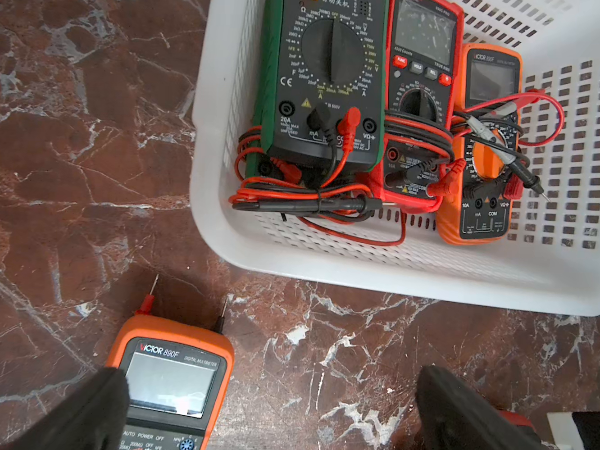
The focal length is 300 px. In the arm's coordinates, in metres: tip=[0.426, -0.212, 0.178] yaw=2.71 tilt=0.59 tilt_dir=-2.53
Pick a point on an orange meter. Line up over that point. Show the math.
Orange meter: at (175, 359)
Spot straight below the gripper: (208, 283)
Error right in the image ~ -0.026 m
Error up in the image ~ -0.039 m
Image right, in the arm's axes = (cos(yaw), sin(yaw)) = (cos(2.71), sin(2.71)) = (-0.908, 0.418)
Image up, in the arm's axes = (-sin(yaw), cos(yaw)) = (-0.418, -0.908)
Move = error right * image right + error up * image up = -0.026 * (-0.908, 0.418) + (-0.039) * (-0.418, -0.908) = (0.040, 0.025) m
Target = tip + move = (0.426, -0.212) + (0.040, 0.025) = (0.466, -0.187) m
Distance to move = sqrt(0.040**2 + 0.025**2) = 0.047 m
Lined up before moving (within 0.02 m)? 0.047 >= 0.02, so no
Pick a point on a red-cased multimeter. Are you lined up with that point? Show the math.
Red-cased multimeter: at (425, 21)
Spot straight below the gripper: (208, 283)
Error right in the image ~ 0.168 m
Error up in the image ~ 0.201 m
Image right, in the arm's axes = (cos(yaw), sin(yaw)) = (cos(2.71), sin(2.71)) = (-0.908, 0.418)
Image up, in the arm's axes = (-sin(yaw), cos(yaw)) = (-0.418, -0.908)
Move = error right * image right + error up * image up = 0.168 * (-0.908, 0.418) + 0.201 * (-0.418, -0.908) = (-0.237, -0.112) m
Target = tip + move = (0.426, -0.212) + (-0.237, -0.112) = (0.189, -0.324) m
Distance to move = sqrt((-0.237)**2 + (-0.112)**2) = 0.262 m
Lined up (within 0.02 m)? 0.262 >= 0.02, so no
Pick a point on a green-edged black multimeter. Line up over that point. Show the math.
Green-edged black multimeter: at (325, 6)
Spot straight below the gripper: (208, 283)
Error right in the image ~ 0.069 m
Error up in the image ~ 0.183 m
Image right, in the arm's axes = (cos(yaw), sin(yaw)) = (cos(2.71), sin(2.71)) = (-0.908, 0.418)
Image up, in the arm's axes = (-sin(yaw), cos(yaw)) = (-0.418, -0.908)
Move = error right * image right + error up * image up = 0.069 * (-0.908, 0.418) + 0.183 * (-0.418, -0.908) = (-0.139, -0.137) m
Target = tip + move = (0.426, -0.212) + (-0.139, -0.137) = (0.287, -0.349) m
Distance to move = sqrt((-0.139)**2 + (-0.137)**2) = 0.195 m
Lined up before moving (within 0.02 m)? 0.195 >= 0.02, so no
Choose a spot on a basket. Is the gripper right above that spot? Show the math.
Basket: at (548, 1)
Spot straight below the gripper: (208, 283)
Error right in the image ~ 0.280 m
Error up in the image ~ 0.225 m
Image right, in the arm's axes = (cos(yaw), sin(yaw)) = (cos(2.71), sin(2.71)) = (-0.908, 0.418)
Image up, in the arm's axes = (-sin(yaw), cos(yaw)) = (-0.418, -0.908)
Move = error right * image right + error up * image up = 0.280 * (-0.908, 0.418) + 0.225 * (-0.418, -0.908) = (-0.348, -0.087) m
Target = tip + move = (0.426, -0.212) + (-0.348, -0.087) = (0.078, -0.299) m
Distance to move = sqrt((-0.348)**2 + (-0.087)**2) = 0.359 m
Lined up (within 0.02 m)? 0.359 >= 0.02, so no
